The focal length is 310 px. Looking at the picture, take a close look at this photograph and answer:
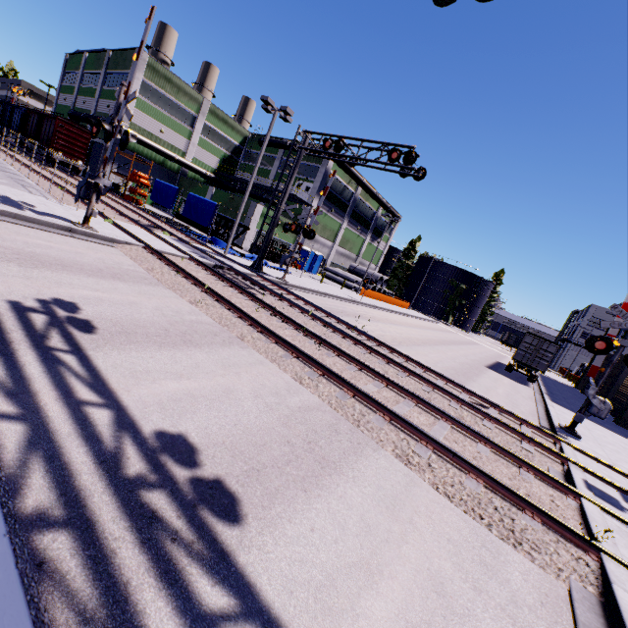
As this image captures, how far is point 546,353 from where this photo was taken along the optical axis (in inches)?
896

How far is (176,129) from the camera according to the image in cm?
3888

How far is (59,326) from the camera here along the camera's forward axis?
512cm

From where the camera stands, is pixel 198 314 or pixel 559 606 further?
pixel 198 314

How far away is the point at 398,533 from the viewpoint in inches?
151

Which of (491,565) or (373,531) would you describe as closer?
(373,531)

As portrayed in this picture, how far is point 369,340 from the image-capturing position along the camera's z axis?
14086mm

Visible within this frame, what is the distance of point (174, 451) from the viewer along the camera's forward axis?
361 centimetres

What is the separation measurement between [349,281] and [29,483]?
42.3 metres

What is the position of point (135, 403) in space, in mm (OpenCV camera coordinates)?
(-2331, 1175, 4109)

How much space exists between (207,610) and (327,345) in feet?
25.8

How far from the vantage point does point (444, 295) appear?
70188 mm

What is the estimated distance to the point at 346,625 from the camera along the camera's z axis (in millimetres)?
2600

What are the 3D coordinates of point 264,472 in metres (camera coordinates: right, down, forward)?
(-0.61, 1.96, 3.88)

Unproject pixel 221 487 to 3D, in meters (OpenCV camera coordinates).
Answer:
(-1.01, 1.88, 3.40)

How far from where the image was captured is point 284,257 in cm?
2041

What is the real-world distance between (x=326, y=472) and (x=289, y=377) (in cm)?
281

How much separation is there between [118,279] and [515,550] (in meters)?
10.1

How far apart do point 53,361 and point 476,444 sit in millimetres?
8263

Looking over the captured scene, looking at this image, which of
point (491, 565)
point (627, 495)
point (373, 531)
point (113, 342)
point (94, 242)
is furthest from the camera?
point (94, 242)

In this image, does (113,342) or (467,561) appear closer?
(467,561)

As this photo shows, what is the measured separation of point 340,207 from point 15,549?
45.1 meters

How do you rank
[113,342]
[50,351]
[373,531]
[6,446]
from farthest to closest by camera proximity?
[113,342] → [50,351] → [373,531] → [6,446]
